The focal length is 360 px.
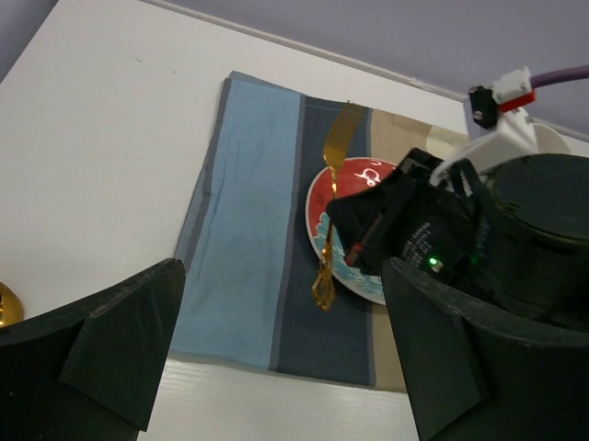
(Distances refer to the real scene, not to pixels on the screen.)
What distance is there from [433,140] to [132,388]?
57.9 centimetres

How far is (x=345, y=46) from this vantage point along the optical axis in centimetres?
64.3

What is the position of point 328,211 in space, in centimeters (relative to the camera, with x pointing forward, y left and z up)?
(34.0, -2.9, 1.3)

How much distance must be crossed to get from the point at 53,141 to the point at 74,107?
0.057m

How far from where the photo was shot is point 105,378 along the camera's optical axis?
0.090 meters

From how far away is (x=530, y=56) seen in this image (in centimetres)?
63.6

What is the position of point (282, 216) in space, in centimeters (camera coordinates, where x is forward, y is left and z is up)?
(43.9, 1.8, 1.1)

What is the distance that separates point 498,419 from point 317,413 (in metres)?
0.321

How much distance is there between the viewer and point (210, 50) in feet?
1.803

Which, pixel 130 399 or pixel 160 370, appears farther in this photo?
pixel 160 370

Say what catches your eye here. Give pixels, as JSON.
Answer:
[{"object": "fork", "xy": [340, 148]}]

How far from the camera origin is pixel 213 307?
36.0 centimetres

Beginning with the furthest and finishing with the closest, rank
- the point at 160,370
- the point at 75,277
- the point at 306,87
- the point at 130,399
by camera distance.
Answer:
the point at 306,87 → the point at 75,277 → the point at 160,370 → the point at 130,399

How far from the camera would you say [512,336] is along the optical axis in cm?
6.8

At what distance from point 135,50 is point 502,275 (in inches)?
21.34

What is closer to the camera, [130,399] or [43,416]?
[43,416]

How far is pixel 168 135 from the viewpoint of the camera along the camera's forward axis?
1.486 ft

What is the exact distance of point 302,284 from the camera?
0.405 meters
